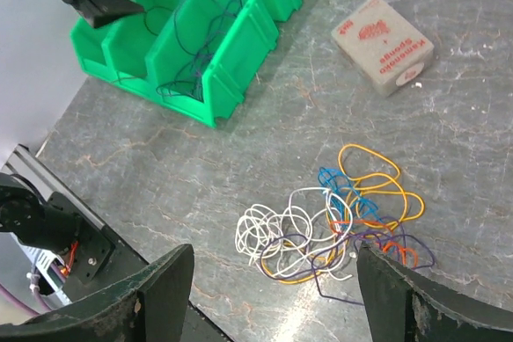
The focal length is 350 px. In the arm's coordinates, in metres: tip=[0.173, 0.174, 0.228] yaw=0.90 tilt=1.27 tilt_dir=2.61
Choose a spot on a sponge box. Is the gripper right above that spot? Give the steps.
Sponge box: pixel (391, 52)
Going straight down, the gripper lands at: (368, 300)
Error right in the image ≈ 0.058 m
Error up in the image ≈ 0.257 m
Image right, in the arm's axes = (cos(yaw), sin(yaw)) = (cos(0.90), sin(0.90)) = (0.622, 0.783)
Image up, in the arm's axes = (-sin(yaw), cos(yaw)) = (-0.783, 0.622)
Move = error right × image right + error up × image up = 0.058 × (0.622, 0.783) + 0.257 × (-0.783, 0.622) = (-0.165, 0.205) m
New position = tip + move = (0.173, 0.174) + (-0.165, 0.205) = (0.008, 0.379) m
Distance to move = √((-0.165)² + 0.205²) = 0.263 m
Lined up (within 0.02 m)? 0.263 ≥ 0.02, so no
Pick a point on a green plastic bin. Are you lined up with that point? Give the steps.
Green plastic bin: pixel (184, 26)
Going straight down, the gripper lands at: (368, 300)
Error right in the image ≈ -0.196 m
Error up in the image ≈ 0.368 m
Image right, in the arm's axes = (cos(yaw), sin(yaw)) = (cos(0.90), sin(0.90)) = (0.622, 0.783)
Image up, in the arm's axes = (-sin(yaw), cos(yaw)) = (-0.783, 0.622)
Move = error right × image right + error up × image up = -0.196 × (0.622, 0.783) + 0.368 × (-0.783, 0.622) = (-0.410, 0.075) m
New position = tip + move = (0.173, 0.174) + (-0.410, 0.075) = (-0.237, 0.249) m
Distance to move = √((-0.410)² + 0.075²) = 0.417 m
Lined up (within 0.02 m)? 0.417 ≥ 0.02, so no
